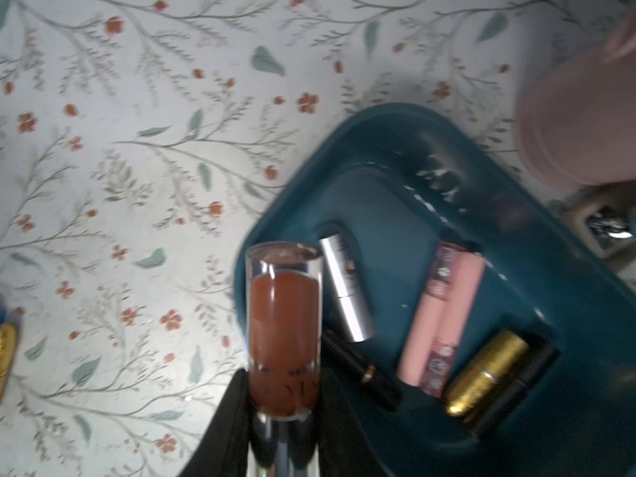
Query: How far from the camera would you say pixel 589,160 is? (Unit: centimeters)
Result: That's 19.5 centimeters.
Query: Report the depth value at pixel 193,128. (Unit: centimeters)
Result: Approximately 20.8 centimeters.
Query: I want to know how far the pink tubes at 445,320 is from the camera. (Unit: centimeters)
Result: 21.3 centimeters from the camera.
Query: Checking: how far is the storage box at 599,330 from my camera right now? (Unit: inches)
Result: That's 7.9 inches.
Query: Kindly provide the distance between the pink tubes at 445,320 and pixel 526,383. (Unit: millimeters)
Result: Just about 71 millimeters.
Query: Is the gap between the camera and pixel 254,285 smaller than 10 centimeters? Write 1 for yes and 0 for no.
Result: 1
